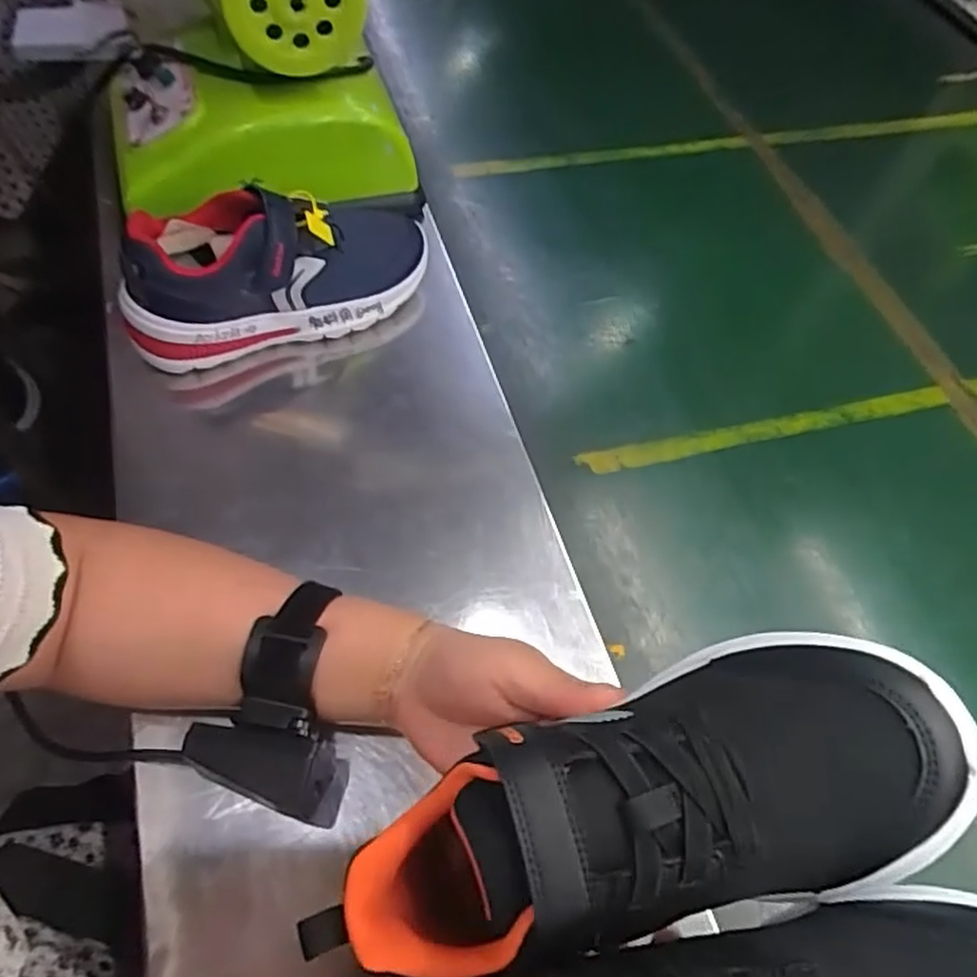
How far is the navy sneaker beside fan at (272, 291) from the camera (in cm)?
49.5
